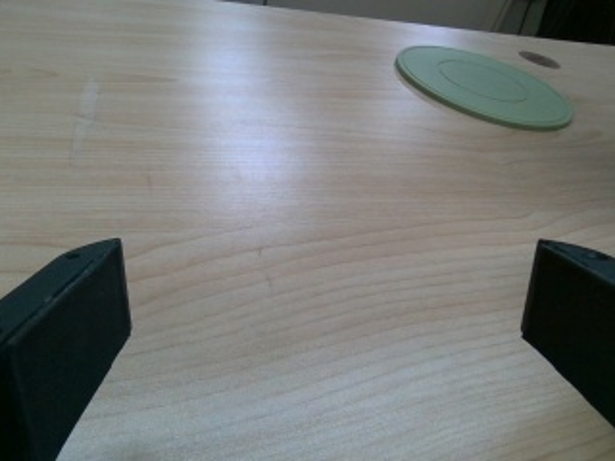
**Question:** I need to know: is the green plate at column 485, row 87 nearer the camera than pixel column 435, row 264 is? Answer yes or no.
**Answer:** No

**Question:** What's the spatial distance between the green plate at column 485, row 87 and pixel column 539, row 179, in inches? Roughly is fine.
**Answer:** 5 inches

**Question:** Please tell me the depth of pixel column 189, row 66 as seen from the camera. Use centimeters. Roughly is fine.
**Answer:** 29 centimeters

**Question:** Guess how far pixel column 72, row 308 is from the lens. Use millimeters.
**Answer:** 69 millimeters

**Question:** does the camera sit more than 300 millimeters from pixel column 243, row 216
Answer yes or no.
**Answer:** No

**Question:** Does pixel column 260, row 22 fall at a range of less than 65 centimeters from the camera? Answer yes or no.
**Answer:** Yes

